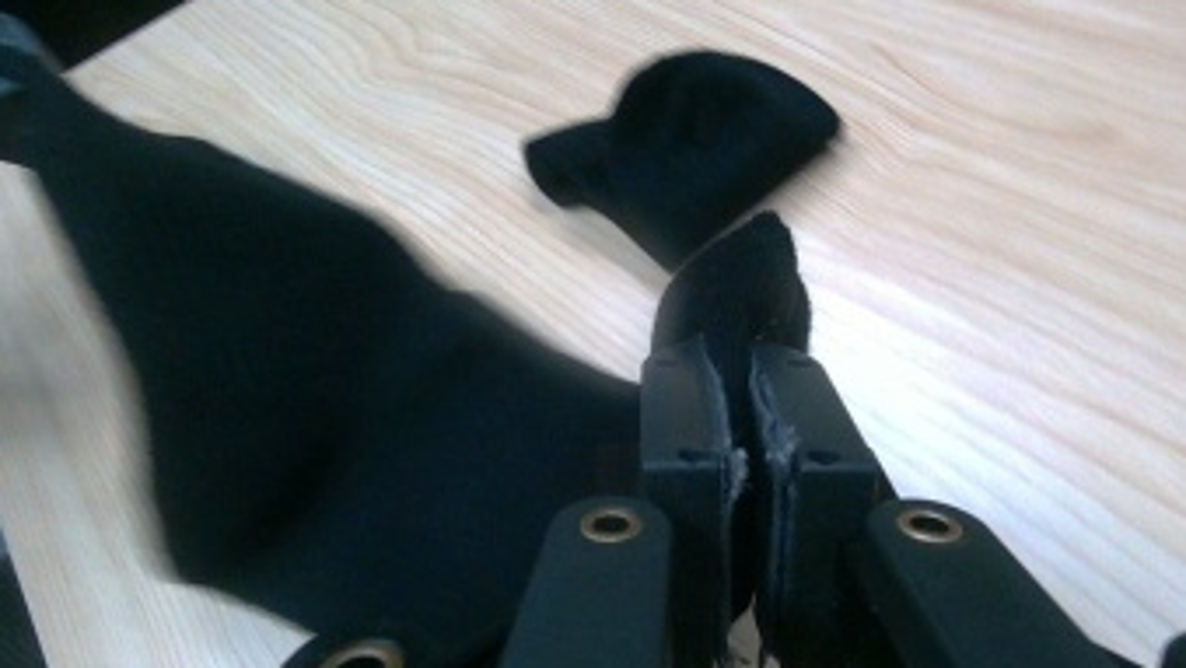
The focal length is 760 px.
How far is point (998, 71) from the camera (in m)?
0.28
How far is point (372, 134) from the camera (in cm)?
34.0
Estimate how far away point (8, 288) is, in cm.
33.0
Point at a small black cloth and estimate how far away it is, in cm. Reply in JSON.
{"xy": [718, 124], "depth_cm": 24.8}
